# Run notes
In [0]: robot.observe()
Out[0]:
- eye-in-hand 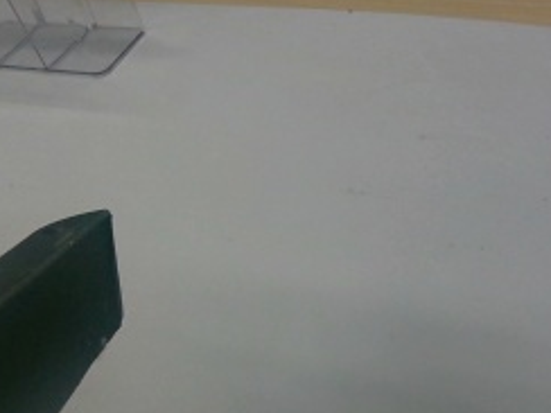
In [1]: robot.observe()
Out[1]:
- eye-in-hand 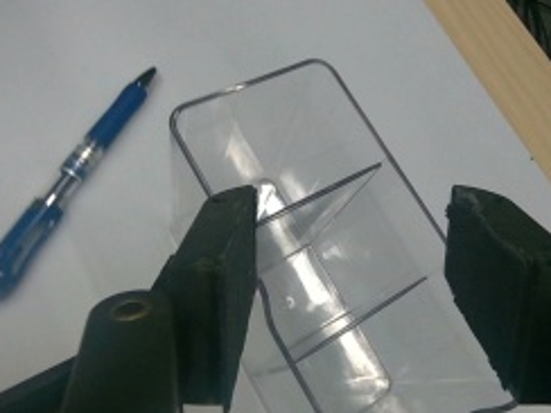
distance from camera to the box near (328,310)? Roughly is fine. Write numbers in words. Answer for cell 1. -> Twenty-five centimetres.
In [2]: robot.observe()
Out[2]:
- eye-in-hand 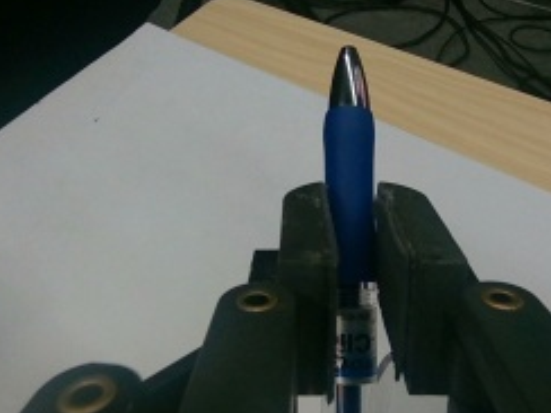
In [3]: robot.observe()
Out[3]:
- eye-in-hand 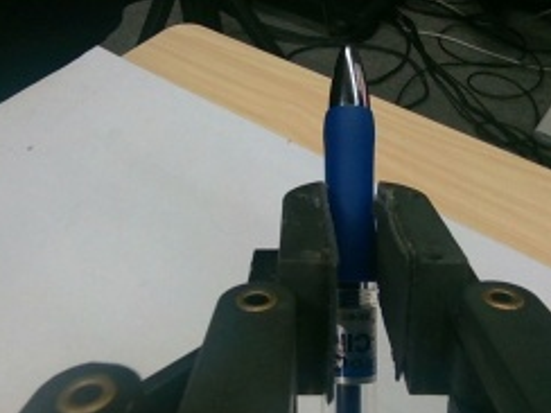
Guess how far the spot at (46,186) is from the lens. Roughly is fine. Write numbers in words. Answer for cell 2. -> Thirty-four centimetres.
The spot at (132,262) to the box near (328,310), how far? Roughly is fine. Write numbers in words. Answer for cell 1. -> Ten centimetres.
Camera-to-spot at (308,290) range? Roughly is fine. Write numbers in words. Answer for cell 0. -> Twenty centimetres.
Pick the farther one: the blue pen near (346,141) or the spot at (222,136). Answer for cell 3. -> The spot at (222,136).
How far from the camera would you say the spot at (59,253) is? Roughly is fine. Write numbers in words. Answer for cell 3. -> Twenty-nine centimetres.
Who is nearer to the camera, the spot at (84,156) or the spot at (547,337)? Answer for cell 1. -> The spot at (547,337).
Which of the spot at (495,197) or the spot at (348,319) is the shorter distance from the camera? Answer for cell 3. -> The spot at (348,319).
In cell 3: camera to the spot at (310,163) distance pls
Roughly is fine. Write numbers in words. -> Thirty-two centimetres.
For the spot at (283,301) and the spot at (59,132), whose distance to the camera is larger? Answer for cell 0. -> The spot at (59,132).
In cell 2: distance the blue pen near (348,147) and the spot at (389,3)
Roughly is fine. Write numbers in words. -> One hundred fifty-nine centimetres.
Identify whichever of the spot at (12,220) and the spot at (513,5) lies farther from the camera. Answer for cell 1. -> The spot at (513,5).
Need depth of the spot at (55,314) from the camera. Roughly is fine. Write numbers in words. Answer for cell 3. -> Twenty-six centimetres.
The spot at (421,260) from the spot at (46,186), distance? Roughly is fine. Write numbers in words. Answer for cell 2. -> Thirty-three centimetres.
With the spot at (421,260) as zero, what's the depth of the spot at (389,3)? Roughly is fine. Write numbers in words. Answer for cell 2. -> One hundred forty-four centimetres.
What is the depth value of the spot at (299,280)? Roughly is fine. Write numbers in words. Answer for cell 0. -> Twenty centimetres.
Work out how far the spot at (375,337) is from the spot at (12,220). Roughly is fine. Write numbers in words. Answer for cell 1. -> Eighteen centimetres.
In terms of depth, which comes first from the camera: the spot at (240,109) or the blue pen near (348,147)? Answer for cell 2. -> The blue pen near (348,147).
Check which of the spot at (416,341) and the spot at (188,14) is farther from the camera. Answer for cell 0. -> The spot at (188,14).
